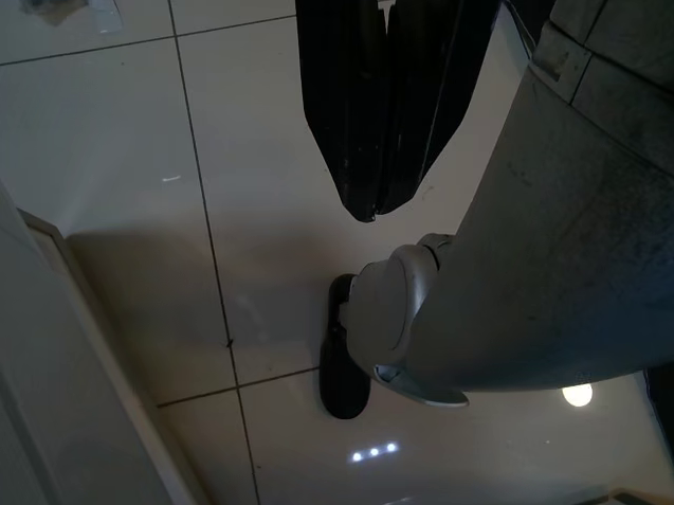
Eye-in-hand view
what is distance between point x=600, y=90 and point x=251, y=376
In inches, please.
The distance is about 22.8 in.
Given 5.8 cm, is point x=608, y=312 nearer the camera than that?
No
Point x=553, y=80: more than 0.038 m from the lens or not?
Yes
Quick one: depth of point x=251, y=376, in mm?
About 595 mm from the camera.
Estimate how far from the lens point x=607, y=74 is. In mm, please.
Close to 77 mm.
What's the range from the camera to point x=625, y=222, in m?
It's 0.089 m away.
